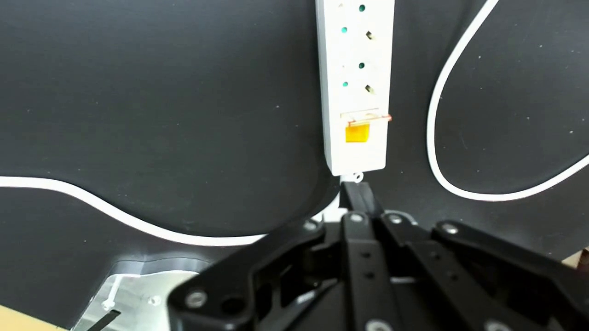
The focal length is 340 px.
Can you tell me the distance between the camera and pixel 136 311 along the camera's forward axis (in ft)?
1.309

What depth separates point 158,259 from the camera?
0.385 metres

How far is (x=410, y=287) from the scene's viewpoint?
0.307 ft

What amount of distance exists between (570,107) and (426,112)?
15.2cm

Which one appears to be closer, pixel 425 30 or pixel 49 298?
pixel 425 30

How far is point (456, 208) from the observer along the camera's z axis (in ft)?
1.299

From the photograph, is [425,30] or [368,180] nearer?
[425,30]

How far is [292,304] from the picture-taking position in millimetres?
114

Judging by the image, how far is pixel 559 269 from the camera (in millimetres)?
99

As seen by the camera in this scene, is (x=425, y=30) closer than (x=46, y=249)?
Yes

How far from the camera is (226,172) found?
0.334 meters

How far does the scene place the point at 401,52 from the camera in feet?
0.947

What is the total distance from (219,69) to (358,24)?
116 mm

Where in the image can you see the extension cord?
(356,157)

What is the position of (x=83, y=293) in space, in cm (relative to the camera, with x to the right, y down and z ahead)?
(-25.2, 14.9, 40.0)

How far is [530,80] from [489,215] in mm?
168

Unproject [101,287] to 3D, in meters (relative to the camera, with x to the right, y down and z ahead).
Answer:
(-0.214, 0.132, 0.371)

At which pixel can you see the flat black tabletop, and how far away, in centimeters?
(184, 115), 29.8 centimeters
